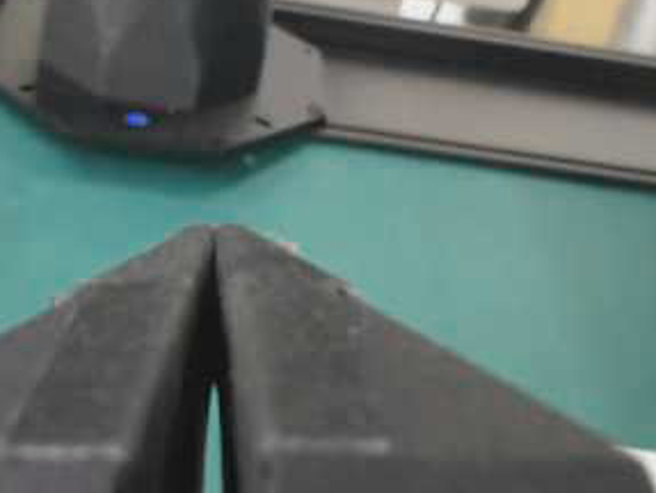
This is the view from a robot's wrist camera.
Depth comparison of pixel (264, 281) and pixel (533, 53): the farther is pixel (533, 53).
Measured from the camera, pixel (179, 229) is 72.7 cm away.
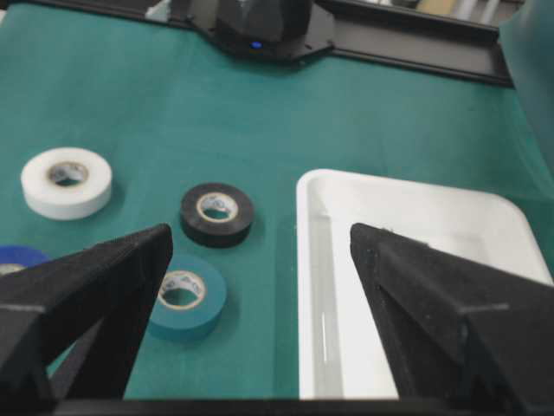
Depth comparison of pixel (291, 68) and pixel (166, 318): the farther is pixel (291, 68).
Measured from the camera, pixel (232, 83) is 67.7 cm away.
